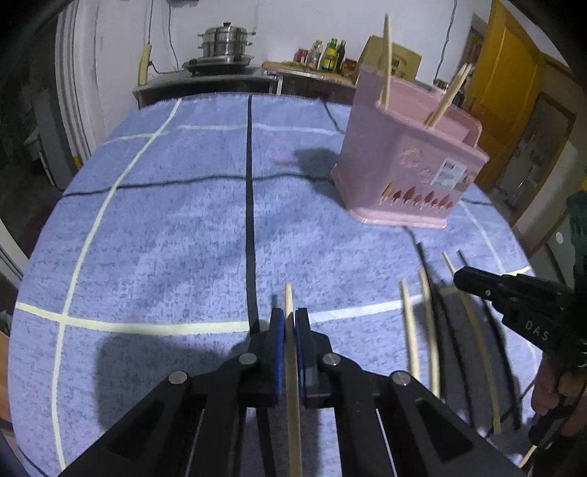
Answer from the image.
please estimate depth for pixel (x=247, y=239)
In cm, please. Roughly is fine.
18 cm
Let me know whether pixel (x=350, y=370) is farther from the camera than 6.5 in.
No
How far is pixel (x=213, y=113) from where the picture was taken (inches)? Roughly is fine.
13 in
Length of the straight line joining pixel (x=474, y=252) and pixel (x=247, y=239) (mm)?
275 mm
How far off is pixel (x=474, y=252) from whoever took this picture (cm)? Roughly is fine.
22 cm
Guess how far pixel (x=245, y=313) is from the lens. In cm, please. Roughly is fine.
14 cm
